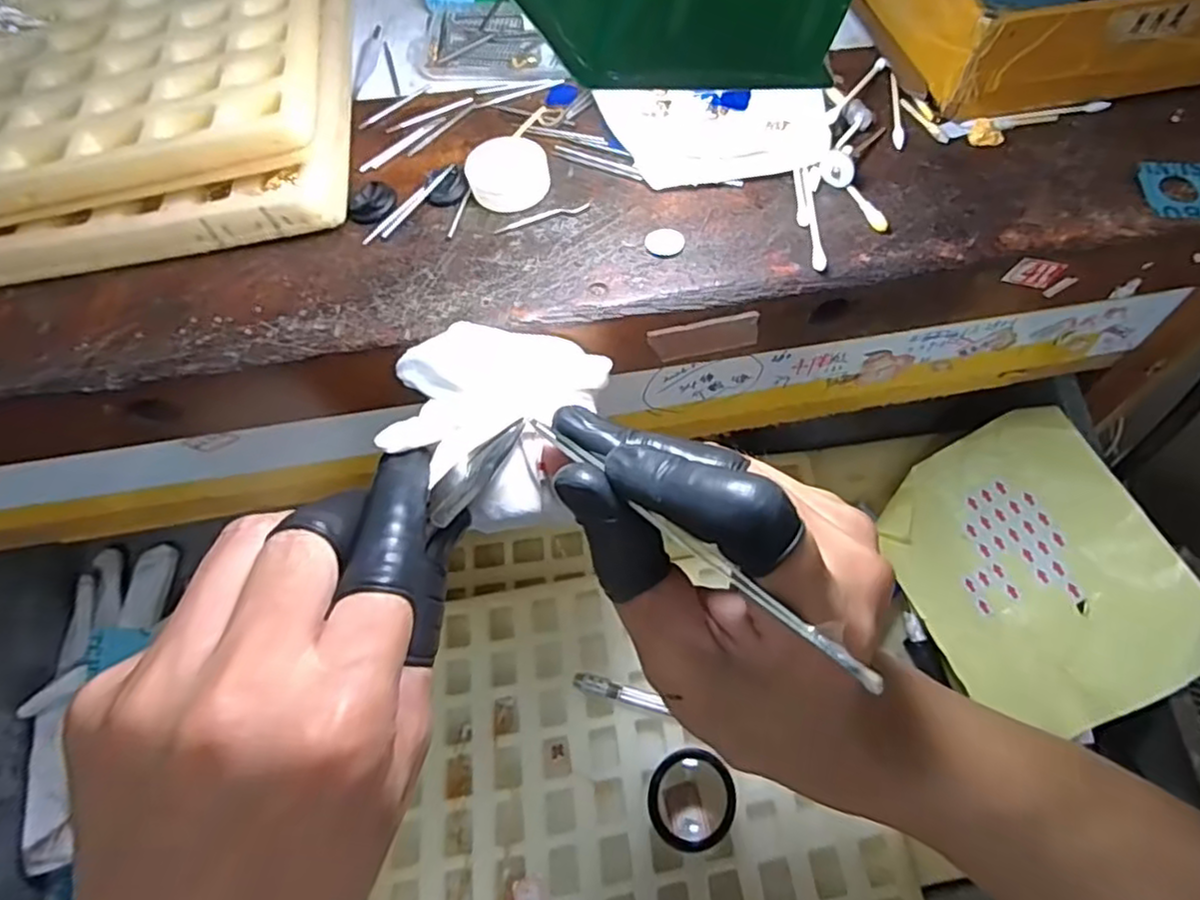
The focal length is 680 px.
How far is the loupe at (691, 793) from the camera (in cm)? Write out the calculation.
Opposite edges: (691, 747), (691, 853)
Real size ≈ 5.3 cm
Size in the image = 853 - 747 = 106 px
Depth = focal length * real size / size in the image = 680 * 5.3 / 106 = 34.0 cm
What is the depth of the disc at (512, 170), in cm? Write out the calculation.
Opposite edges: (464, 174), (550, 174)
Real size ≈ 3.6 cm
Size in the image = 550 - 464 = 86 px
Depth = focal length * real size / size in the image = 680 * 3.6 / 86 = 28.5 cm
